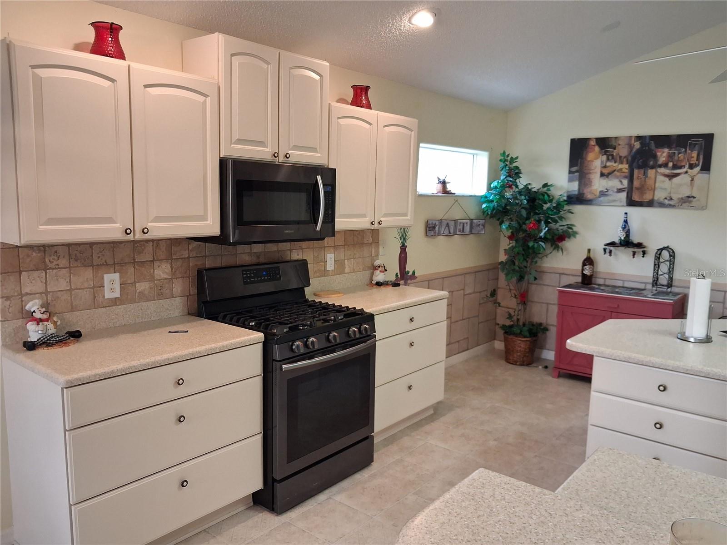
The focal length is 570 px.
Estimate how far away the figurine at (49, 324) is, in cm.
246.4
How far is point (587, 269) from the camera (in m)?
5.171
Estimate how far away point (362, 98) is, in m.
3.708
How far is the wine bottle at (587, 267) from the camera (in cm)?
522.4
